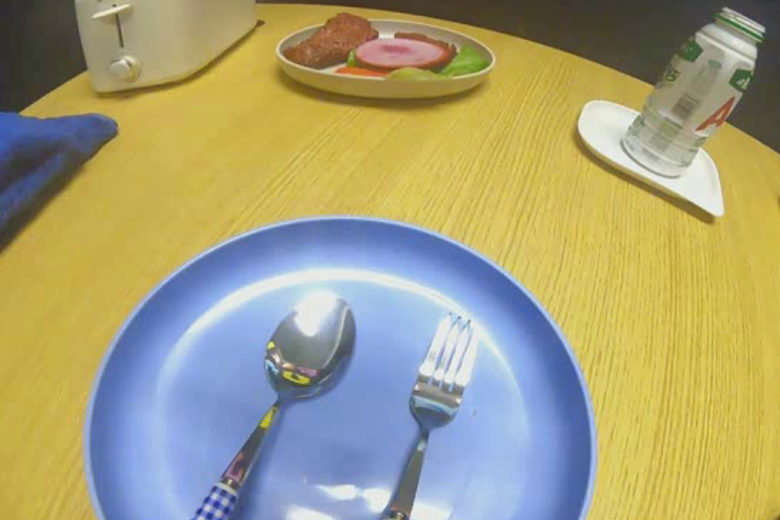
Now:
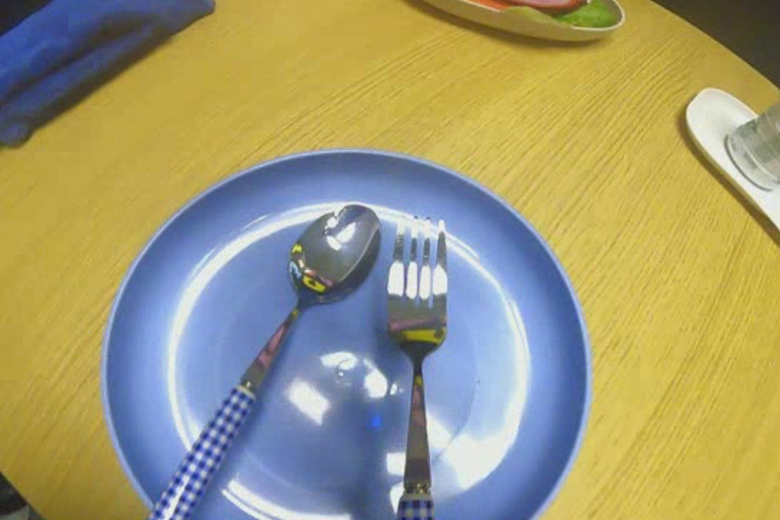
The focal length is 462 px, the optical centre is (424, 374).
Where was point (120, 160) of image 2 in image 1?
[64, 289]
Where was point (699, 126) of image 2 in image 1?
[594, 138]
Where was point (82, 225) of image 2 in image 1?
[41, 357]
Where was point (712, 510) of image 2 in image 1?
[755, 482]
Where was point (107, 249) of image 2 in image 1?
[72, 377]
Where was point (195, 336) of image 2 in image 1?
[179, 450]
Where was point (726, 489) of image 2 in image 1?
[760, 458]
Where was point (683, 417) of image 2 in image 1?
[691, 405]
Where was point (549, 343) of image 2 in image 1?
[539, 369]
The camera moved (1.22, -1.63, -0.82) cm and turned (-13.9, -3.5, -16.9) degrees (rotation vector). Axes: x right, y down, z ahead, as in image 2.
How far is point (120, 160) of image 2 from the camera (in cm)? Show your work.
In image 1: (64, 289)
Lens distortion: too large to triangulate
Depth by eye ≈ 19.0 cm
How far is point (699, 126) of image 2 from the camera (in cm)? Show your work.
In image 1: (594, 138)
Lens distortion: too large to triangulate
Depth by eye ≈ 25.0 cm
